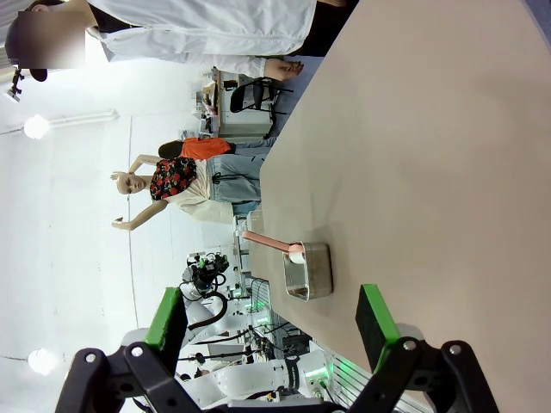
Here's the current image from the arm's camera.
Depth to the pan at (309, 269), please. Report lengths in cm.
The pan at (309, 269) sits about 59.4 centimetres away.
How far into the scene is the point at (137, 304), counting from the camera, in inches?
Roughly 172.1 inches.
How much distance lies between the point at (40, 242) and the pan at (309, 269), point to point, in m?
Best guess: 5.146 metres.
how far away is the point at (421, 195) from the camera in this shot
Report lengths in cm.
The depth is 34.5 centimetres.
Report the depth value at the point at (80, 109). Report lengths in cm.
The camera is 417.7 centimetres from the point at (80, 109).
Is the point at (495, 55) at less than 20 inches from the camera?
yes
